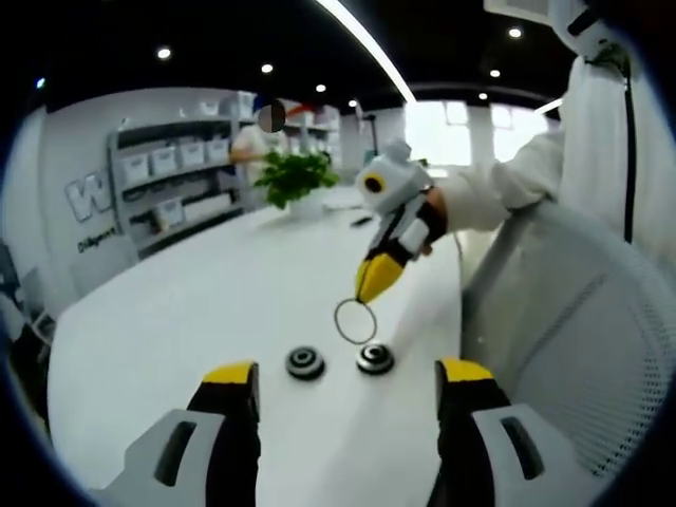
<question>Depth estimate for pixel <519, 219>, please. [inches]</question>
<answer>Estimated at 10.2 inches.</answer>
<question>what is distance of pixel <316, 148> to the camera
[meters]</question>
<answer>Approximately 3.853 meters.</answer>
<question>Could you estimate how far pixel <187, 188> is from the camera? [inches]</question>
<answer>Roughly 85.3 inches.</answer>
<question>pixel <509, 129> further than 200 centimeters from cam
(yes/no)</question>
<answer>yes</answer>
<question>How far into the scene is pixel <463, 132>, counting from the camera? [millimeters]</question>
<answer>3985 millimeters.</answer>
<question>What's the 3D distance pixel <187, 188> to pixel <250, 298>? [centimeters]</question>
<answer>It's about 264.4 centimeters.</answer>
